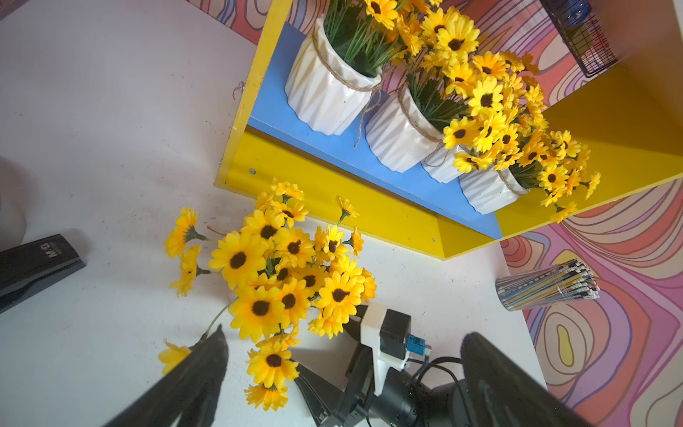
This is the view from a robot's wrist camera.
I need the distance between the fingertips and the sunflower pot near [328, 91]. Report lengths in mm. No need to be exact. About 218 millimeters.
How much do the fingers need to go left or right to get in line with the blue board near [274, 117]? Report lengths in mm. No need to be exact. Probably 73 millimeters left.
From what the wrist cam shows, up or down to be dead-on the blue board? Looks like up.
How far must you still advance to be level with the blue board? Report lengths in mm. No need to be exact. Looks like 205 millimeters.
